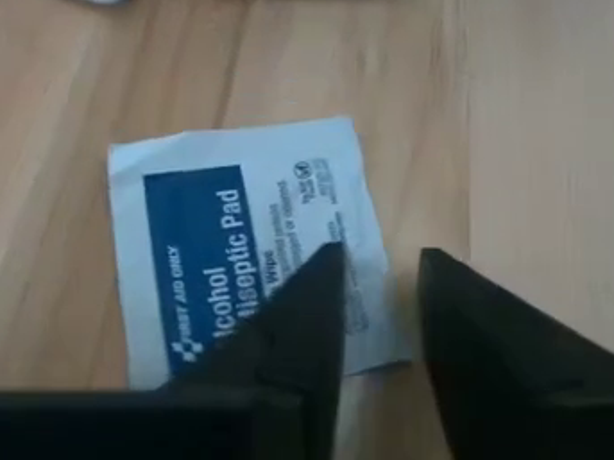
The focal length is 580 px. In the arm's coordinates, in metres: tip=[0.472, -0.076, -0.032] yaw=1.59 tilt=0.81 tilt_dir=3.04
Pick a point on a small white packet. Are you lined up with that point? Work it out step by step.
Small white packet: pixel (231, 197)
Where the gripper would land if it went straight down: (382, 268)
Error right in the image ~ -0.027 m
Error up in the image ~ 0.003 m
Image right, in the arm's axes = (cos(yaw), sin(yaw)) = (cos(1.59), sin(1.59)) = (-0.019, 1.000)
Image up, in the arm's axes = (-sin(yaw), cos(yaw)) = (-1.000, -0.019)
Move = error right * image right + error up * image up = -0.027 * (-0.019, 1.000) + 0.003 * (-1.000, -0.019) = (-0.002, -0.027) m
Target = tip + move = (0.472, -0.076) + (-0.002, -0.027) = (0.470, -0.103) m
Distance to move = sqrt((-0.002)**2 + (-0.027)**2) = 0.027 m
Lined up (within 0.02 m)? 0.027 >= 0.02, so no
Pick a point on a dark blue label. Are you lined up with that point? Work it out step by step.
Dark blue label: pixel (208, 276)
Where the gripper would land if it went straight down: (382, 268)
Error right in the image ~ -0.029 m
Error up in the image ~ -0.008 m
Image right, in the arm's axes = (cos(yaw), sin(yaw)) = (cos(1.59), sin(1.59)) = (-0.019, 1.000)
Image up, in the arm's axes = (-sin(yaw), cos(yaw)) = (-1.000, -0.019)
Move = error right * image right + error up * image up = -0.029 * (-0.019, 1.000) + (-0.008) * (-1.000, -0.019) = (0.009, -0.029) m
Target = tip + move = (0.472, -0.076) + (0.009, -0.029) = (0.481, -0.105) m
Distance to move = sqrt(0.009**2 + (-0.029)**2) = 0.030 m
Lined up (within 0.02 m)? 0.030 >= 0.02, so no
